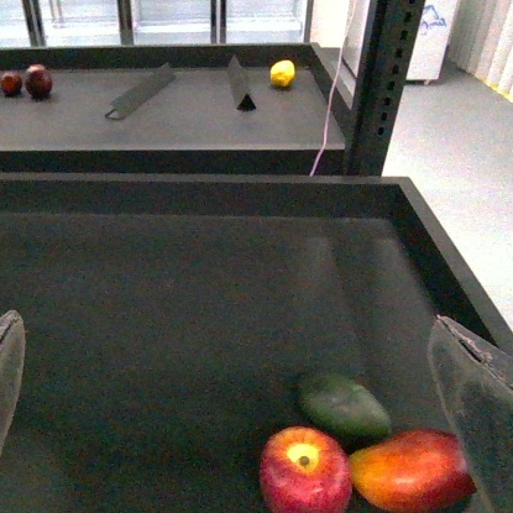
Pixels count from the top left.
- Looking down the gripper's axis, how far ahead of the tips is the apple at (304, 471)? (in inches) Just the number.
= 7.0
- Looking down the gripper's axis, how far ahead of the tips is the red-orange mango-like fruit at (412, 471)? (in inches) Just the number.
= 7.4
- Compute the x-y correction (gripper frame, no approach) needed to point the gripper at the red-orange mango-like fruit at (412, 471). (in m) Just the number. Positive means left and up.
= -0.191, -0.336
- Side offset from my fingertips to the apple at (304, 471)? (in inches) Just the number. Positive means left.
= -3.7
